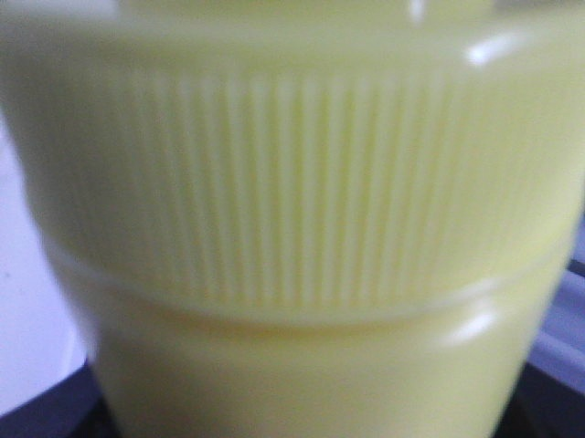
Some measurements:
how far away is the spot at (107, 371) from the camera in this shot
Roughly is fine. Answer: roughly 69 millimeters
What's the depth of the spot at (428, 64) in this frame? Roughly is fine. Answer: roughly 97 millimeters
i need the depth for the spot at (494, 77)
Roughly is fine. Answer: roughly 112 millimeters
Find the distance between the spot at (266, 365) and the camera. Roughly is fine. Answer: roughly 62 millimeters
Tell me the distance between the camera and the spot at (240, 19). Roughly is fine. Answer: roughly 78 millimeters
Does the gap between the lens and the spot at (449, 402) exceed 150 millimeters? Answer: no
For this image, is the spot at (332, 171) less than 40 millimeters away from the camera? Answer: no
